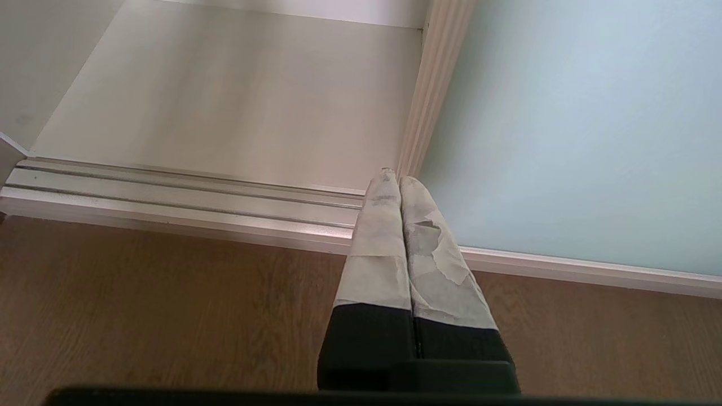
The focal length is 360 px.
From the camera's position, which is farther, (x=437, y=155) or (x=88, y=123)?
(x=88, y=123)

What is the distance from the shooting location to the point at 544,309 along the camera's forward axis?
0.696 m

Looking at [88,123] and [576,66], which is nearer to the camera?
[576,66]

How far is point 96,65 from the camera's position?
2.617 ft

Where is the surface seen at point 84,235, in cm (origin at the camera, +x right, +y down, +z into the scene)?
(-55.7, 6.0, 71.0)

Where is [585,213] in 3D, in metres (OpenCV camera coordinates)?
(0.298, 0.012, 0.485)

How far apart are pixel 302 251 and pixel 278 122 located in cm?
27.3

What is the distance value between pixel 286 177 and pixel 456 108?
451mm

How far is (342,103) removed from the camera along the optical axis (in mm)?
781

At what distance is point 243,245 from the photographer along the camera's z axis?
2.359 feet

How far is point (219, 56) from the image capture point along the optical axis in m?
0.821

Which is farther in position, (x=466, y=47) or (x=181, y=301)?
(x=181, y=301)

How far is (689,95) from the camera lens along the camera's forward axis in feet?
0.947

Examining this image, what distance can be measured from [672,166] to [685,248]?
0.284m

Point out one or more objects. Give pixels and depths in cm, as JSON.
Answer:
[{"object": "wooden floor", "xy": [169, 305], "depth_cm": 66.2}]

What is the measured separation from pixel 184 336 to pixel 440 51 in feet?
2.086

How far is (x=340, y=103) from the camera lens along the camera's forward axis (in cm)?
78.1

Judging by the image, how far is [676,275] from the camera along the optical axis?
658 millimetres
